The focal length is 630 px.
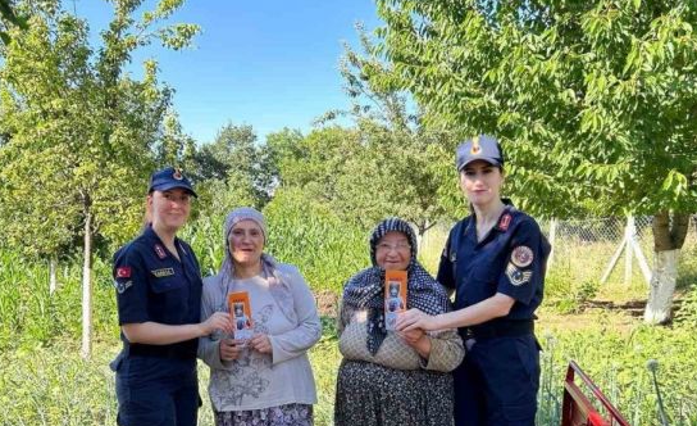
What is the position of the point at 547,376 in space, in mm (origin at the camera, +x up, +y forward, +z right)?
(-923, 3573, 1122)

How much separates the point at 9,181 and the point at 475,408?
5.31m

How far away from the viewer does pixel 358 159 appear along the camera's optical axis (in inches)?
636

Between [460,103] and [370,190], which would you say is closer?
[460,103]

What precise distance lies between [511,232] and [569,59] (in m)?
4.48

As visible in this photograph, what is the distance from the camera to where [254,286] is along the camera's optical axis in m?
2.67

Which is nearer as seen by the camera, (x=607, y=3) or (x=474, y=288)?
(x=474, y=288)

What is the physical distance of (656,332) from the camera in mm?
5489

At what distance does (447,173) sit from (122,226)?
4439 millimetres

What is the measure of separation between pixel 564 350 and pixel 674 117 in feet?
10.9

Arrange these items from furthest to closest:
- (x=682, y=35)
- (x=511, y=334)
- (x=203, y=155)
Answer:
(x=203, y=155)
(x=682, y=35)
(x=511, y=334)

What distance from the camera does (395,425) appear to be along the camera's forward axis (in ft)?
8.66

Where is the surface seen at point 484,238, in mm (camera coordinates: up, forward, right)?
(-102, 2579, 554)

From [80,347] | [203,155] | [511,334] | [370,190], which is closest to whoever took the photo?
[511,334]

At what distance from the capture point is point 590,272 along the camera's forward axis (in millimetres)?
12087

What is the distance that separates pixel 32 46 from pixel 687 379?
584 cm

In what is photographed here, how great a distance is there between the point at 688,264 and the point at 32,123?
38.9 ft

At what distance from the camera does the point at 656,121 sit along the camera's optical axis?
6.29m

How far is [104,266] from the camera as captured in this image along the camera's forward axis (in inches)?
352

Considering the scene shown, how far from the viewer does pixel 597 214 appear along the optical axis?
8655 mm

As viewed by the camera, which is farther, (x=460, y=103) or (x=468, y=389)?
(x=460, y=103)

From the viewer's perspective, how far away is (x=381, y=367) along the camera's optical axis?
265cm

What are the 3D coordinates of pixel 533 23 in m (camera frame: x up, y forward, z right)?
(2.10, 7.12, 2.06)
